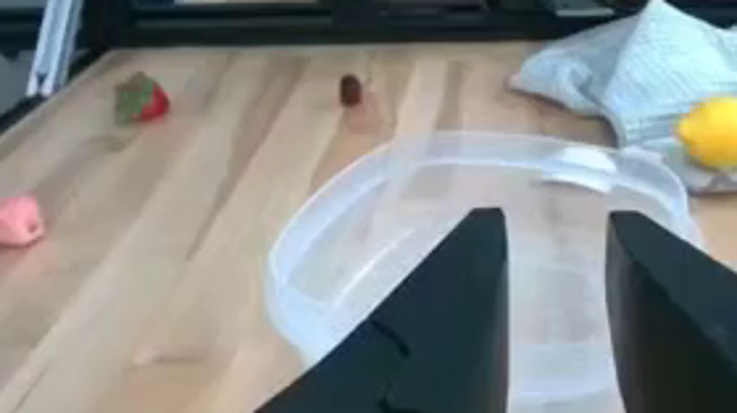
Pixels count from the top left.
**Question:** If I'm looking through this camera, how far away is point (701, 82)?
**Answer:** 56 cm

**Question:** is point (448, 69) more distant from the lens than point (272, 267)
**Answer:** yep

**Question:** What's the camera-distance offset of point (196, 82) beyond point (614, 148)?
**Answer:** 17 cm

